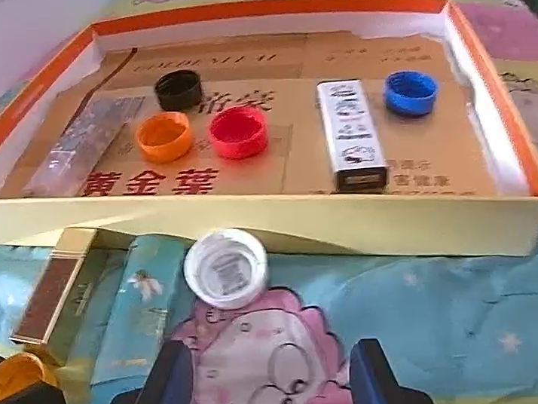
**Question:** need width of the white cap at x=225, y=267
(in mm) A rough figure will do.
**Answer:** To fit around the white cap at x=225, y=267, the fingers should spread 34 mm.

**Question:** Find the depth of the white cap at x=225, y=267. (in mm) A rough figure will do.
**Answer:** From the lens, the white cap at x=225, y=267 is about 183 mm away.

